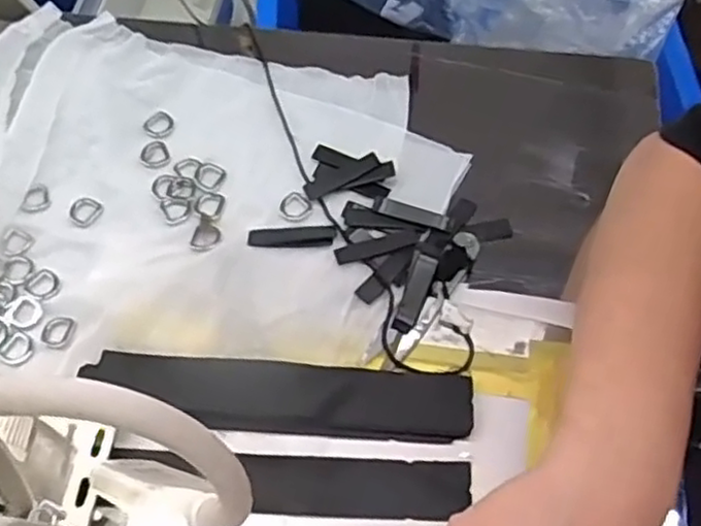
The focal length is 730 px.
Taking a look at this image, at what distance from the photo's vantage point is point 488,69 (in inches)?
20.10

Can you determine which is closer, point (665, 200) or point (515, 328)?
point (665, 200)

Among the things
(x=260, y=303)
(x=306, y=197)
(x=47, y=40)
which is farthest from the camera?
(x=47, y=40)

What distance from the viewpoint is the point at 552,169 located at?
1.529 feet

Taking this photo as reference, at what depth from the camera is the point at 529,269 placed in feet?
1.43

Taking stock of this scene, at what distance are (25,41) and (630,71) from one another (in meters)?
0.42

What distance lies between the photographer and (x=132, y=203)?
0.46 meters

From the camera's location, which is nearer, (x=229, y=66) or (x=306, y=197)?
(x=306, y=197)

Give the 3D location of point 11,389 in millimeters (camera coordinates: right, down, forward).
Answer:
(-66, 24, 141)

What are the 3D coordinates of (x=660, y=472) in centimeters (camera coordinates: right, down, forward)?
(12.0, 8.1, 28.1)

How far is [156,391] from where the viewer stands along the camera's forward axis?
15.62 inches

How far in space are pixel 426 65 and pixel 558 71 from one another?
0.303 feet

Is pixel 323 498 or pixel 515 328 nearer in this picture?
pixel 323 498

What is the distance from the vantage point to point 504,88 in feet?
1.65

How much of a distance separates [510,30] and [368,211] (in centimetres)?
28.2

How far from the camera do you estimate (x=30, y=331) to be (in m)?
0.42

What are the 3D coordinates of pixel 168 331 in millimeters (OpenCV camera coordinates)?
(-102, 38, 408)

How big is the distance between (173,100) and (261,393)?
0.22 meters

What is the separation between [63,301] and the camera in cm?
42.8

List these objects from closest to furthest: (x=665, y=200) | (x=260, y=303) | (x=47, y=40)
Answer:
(x=665, y=200) < (x=260, y=303) < (x=47, y=40)

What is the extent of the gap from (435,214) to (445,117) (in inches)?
3.14

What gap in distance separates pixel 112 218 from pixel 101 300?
0.197ft

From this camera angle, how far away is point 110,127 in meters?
0.48
